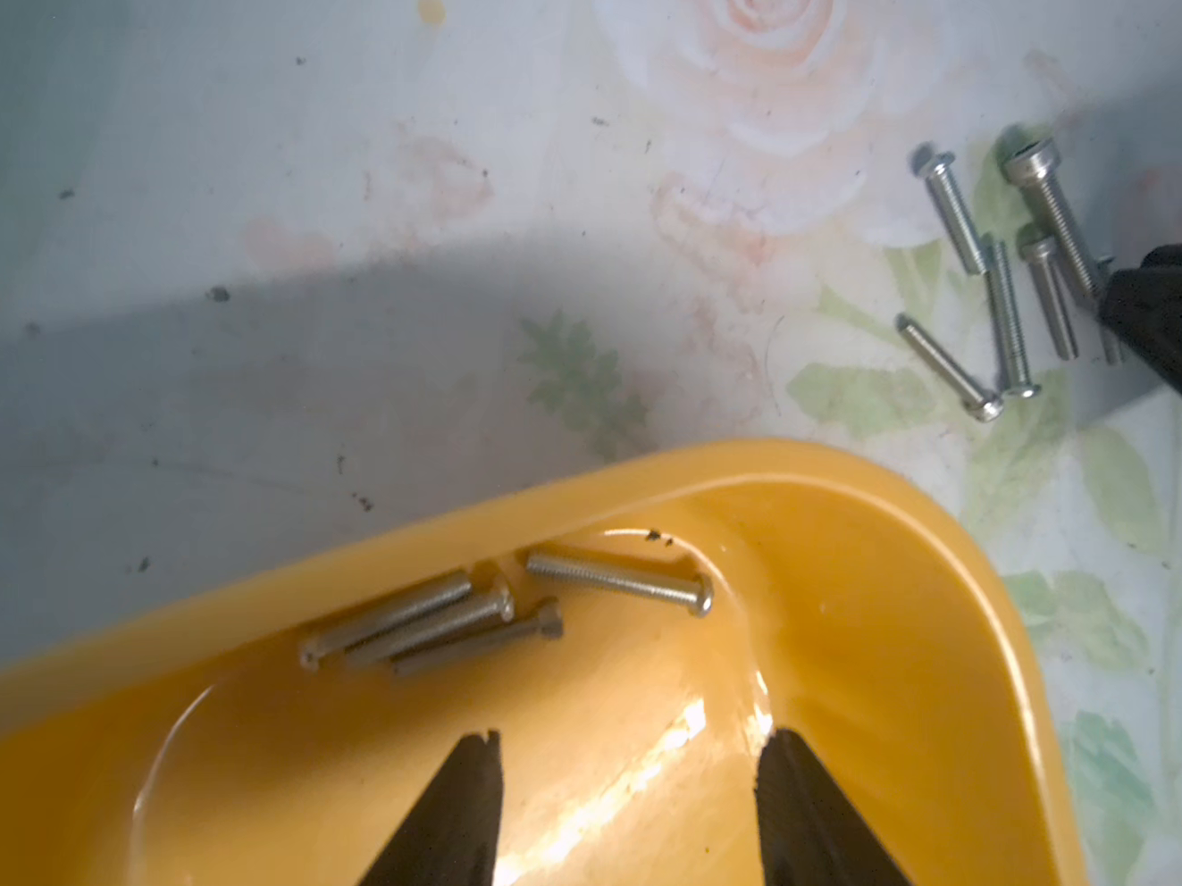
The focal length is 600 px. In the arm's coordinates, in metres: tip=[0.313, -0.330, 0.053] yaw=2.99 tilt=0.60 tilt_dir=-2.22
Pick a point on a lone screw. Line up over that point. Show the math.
Lone screw: pixel (621, 584)
Where the gripper would land: (573, 654)
Offset right in the picture ≈ 0.011 m
Offset up in the picture ≈ 0.014 m
Picture right, in the arm's axes = (cos(yaw), sin(yaw)) = (cos(2.99), sin(2.99)) = (-0.989, 0.151)
Picture up, in the arm's axes = (-sin(yaw), cos(yaw)) = (-0.151, -0.989)
Move = offset right × picture right + offset up × picture up = 0.011 × (-0.989, 0.151) + 0.014 × (-0.151, -0.989) = (-0.013, -0.012) m
Goal = tip + move = (0.313, -0.330) + (-0.013, -0.012) = (0.300, -0.342) m
Distance to move = √((-0.013)² + (-0.012)²) = 0.018 m
Lined up already (within 0.02 m)? 0.018 < 0.02, so yes
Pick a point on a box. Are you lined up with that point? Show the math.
Box: pixel (902, 532)
Where the gripper would land: (573, 654)
Offset right in the picture ≈ 0.040 m
Offset up in the picture ≈ 0.030 m
Picture right, in the arm's axes = (cos(yaw), sin(yaw)) = (cos(2.99), sin(2.99)) = (-0.989, 0.151)
Picture up, in the arm's axes = (-sin(yaw), cos(yaw)) = (-0.151, -0.989)
Move = offset right × picture right + offset up × picture up = 0.040 × (-0.989, 0.151) + 0.030 × (-0.151, -0.989) = (-0.044, -0.024) m
Goal = tip + move = (0.313, -0.330) + (-0.044, -0.024) = (0.269, -0.354) m
Distance to move = √((-0.044)² + (-0.024)²) = 0.050 m
Lined up (within 0.02 m)? 0.050 ≥ 0.02, so no
